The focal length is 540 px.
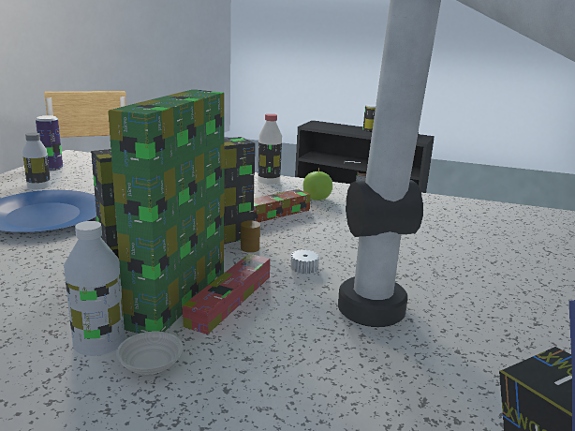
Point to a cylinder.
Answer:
(250, 236)

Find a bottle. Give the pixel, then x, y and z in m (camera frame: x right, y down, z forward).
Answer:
[36, 162], at (-0.577, -0.121, 1.251)

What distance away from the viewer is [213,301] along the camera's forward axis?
2.502 ft

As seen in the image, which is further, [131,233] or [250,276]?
[250,276]

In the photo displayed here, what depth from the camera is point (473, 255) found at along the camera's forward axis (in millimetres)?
1036

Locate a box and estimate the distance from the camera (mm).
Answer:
(168,202), 703 mm

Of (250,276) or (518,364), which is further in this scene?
(250,276)

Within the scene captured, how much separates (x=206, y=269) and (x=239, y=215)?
204 mm

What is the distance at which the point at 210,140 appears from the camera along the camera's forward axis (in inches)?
31.00

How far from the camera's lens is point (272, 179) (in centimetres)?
138.7

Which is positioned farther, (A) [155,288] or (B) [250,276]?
(B) [250,276]

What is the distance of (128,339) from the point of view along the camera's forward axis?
0.692 metres

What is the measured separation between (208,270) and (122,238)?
0.188 metres

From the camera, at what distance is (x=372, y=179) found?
0.734 metres

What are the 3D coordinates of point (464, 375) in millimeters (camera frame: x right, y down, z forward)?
(225, 203, 691)

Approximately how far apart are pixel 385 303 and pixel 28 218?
74.0cm

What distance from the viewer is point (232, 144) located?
975mm

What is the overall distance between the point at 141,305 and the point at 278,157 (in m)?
0.724

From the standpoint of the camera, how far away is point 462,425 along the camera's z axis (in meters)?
0.606

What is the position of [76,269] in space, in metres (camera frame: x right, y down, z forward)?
(-0.253, 0.065, 0.654)

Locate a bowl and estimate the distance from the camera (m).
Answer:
(149,352), 0.698 m
